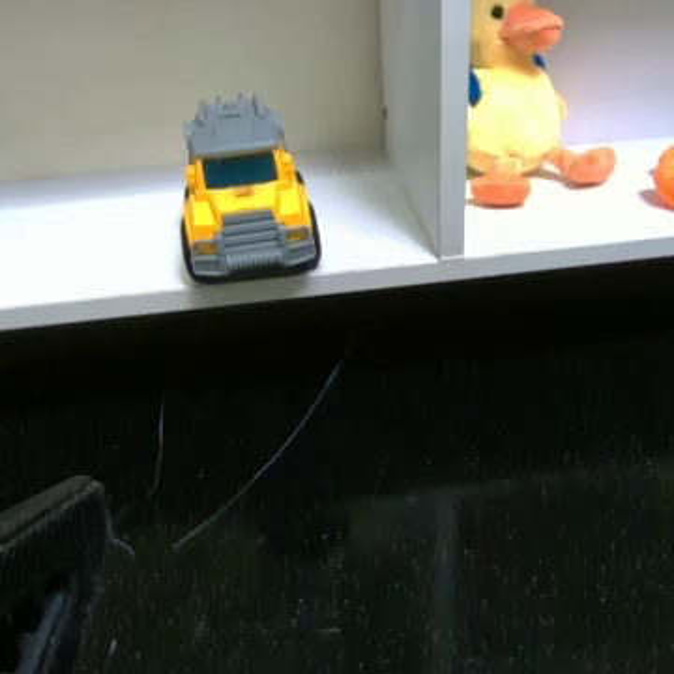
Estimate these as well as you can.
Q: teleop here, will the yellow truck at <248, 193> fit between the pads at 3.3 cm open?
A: no
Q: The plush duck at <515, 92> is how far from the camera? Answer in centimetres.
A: 34.5 cm
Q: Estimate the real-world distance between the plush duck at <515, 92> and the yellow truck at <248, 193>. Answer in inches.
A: 6.8 in
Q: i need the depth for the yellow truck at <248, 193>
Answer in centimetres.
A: 27.2 cm
